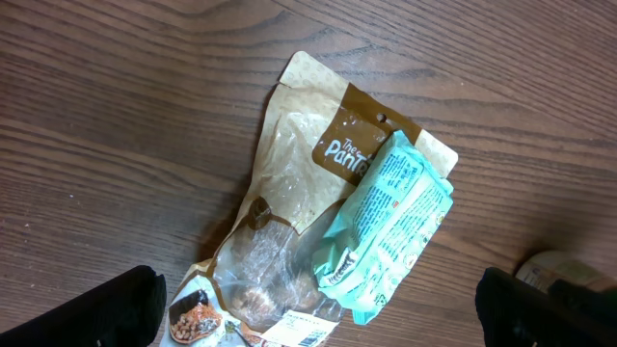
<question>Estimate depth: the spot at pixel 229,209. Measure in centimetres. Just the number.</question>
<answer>23.7</answer>
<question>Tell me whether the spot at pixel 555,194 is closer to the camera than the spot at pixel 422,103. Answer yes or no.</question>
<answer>no</answer>
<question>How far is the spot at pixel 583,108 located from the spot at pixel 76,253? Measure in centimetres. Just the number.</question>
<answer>42.0</answer>
